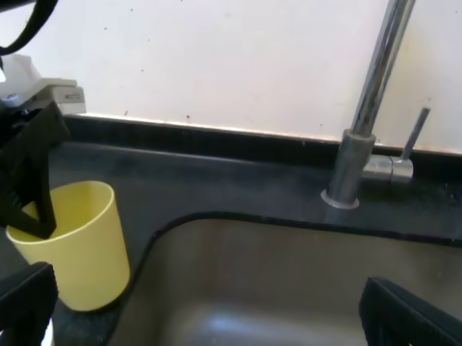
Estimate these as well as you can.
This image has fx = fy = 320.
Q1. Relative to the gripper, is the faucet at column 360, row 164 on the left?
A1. no

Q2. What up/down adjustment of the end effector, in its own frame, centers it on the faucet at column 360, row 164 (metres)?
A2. 0.09 metres down

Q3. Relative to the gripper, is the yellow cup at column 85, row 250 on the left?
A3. yes

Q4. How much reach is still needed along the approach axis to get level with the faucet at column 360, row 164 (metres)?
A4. about 0.27 metres

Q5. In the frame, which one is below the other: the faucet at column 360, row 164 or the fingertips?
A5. the fingertips

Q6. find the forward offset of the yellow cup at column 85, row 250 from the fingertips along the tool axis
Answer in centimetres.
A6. about 9 centimetres

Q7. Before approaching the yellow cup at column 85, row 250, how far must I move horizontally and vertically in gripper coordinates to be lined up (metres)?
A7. 0.09 metres left, then 0.07 metres down

